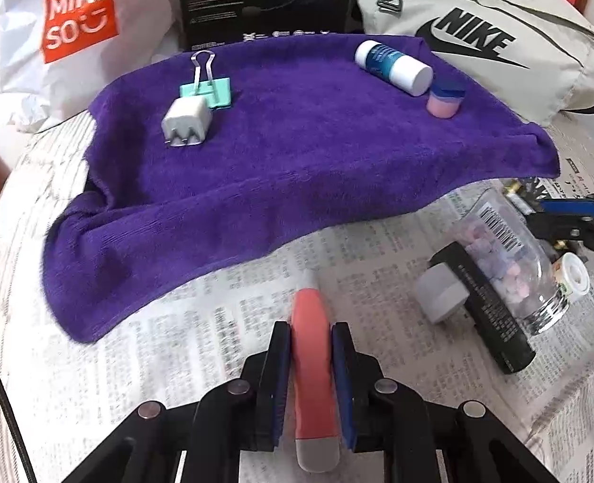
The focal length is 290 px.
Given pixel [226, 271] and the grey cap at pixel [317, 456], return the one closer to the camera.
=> grey cap at pixel [317, 456]
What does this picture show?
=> It shows a robot gripper around a slim reddish object on a newspaper-covered table, with a purple cloth and assorted small items nearby.
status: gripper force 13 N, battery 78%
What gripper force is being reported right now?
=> 13 N
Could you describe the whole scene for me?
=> A black gripper is positioned around a reddish-pink, pen-like object on a surface covered with newspaper. Behind it lies a purple cloth holding a few small items, including a binder clip and a white plug-like block. Bags are visible at the back, and a clear jar and a black box-like object sit to the right.
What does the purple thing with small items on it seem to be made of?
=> Soft fabric, like towel cloth
